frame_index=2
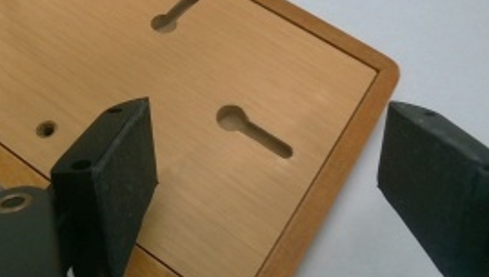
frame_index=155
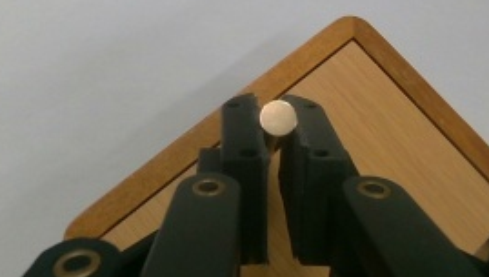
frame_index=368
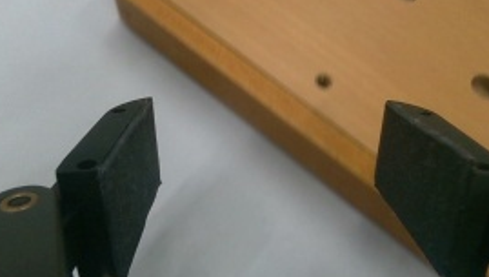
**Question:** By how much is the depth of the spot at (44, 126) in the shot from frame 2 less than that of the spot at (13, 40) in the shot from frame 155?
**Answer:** 0.052 metres

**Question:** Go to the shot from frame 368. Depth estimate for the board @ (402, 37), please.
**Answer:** 0.147 metres

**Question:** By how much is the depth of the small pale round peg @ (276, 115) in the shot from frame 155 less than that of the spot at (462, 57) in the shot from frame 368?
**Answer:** 0.042 metres

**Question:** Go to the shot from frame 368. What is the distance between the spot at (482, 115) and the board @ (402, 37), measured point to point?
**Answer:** 0.039 metres

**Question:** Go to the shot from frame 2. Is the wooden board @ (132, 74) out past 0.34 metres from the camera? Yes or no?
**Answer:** no

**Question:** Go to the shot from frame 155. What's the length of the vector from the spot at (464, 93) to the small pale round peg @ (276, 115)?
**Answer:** 0.137 metres

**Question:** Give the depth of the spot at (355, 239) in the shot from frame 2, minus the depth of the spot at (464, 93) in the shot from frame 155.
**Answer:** -0.057 metres

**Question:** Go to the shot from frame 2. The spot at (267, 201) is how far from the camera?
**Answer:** 0.125 metres

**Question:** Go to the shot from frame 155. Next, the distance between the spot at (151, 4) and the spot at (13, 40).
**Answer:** 0.067 metres

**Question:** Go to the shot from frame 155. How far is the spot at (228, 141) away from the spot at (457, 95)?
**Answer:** 0.151 metres

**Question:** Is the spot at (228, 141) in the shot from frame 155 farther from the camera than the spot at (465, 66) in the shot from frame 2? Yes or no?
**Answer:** no

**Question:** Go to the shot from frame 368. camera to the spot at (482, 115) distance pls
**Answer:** 0.135 metres

